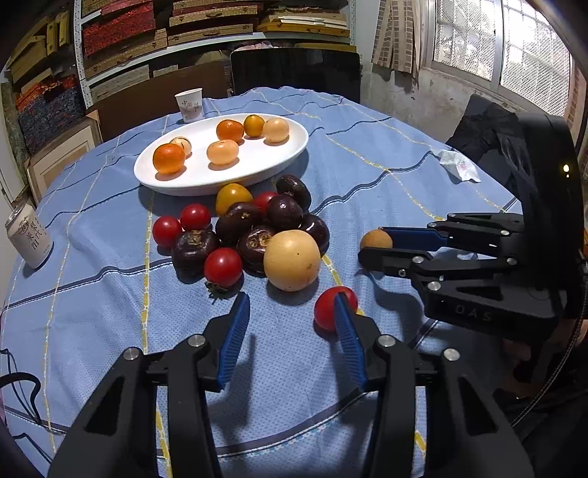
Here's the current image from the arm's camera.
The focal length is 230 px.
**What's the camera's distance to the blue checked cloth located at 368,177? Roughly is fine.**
Roughly 27 centimetres.

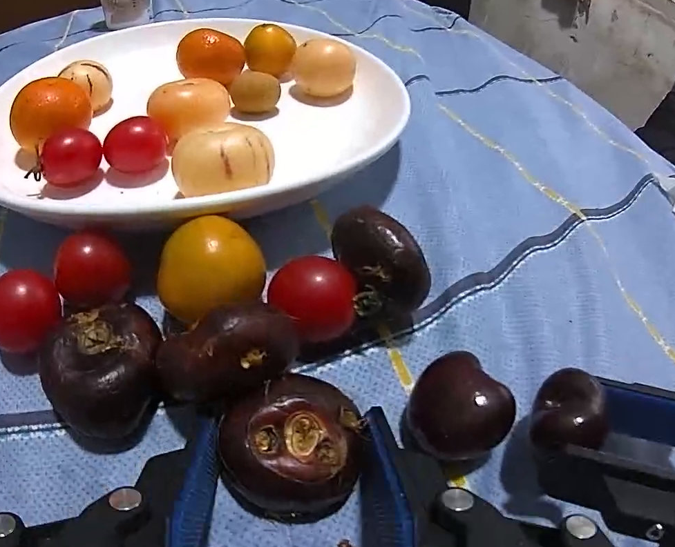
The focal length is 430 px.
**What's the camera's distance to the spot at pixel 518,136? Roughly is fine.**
Roughly 29 centimetres.

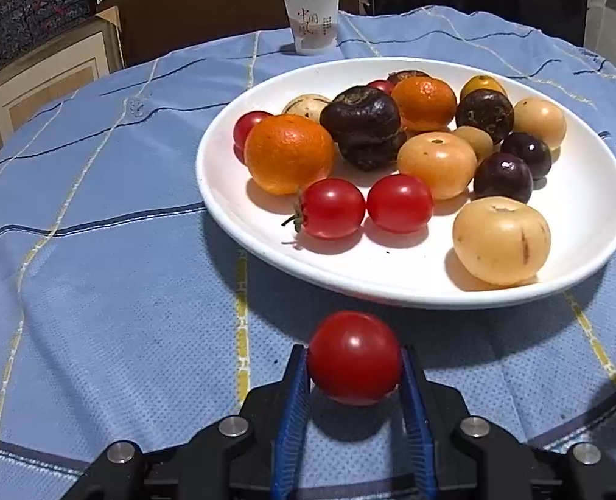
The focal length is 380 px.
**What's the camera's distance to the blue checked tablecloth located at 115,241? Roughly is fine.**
Roughly 22 centimetres.

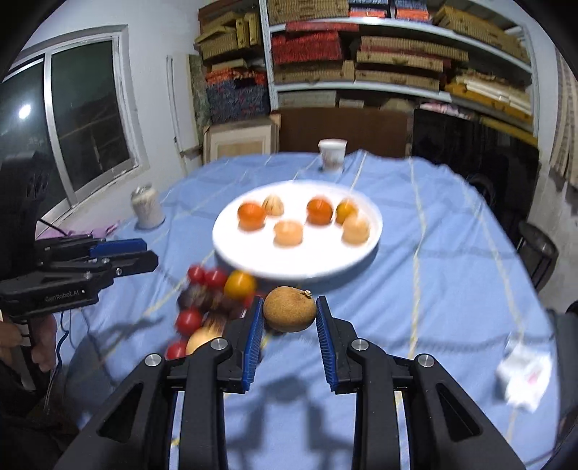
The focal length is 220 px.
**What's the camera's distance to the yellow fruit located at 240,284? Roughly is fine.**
Roughly 24 centimetres.

